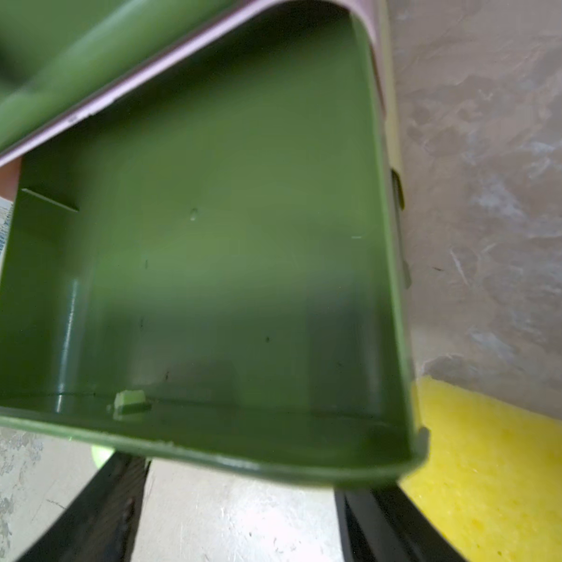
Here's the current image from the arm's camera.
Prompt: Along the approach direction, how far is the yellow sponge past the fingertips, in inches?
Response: 0.7 inches.

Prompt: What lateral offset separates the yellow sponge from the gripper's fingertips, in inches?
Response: 4.4 inches to the right.

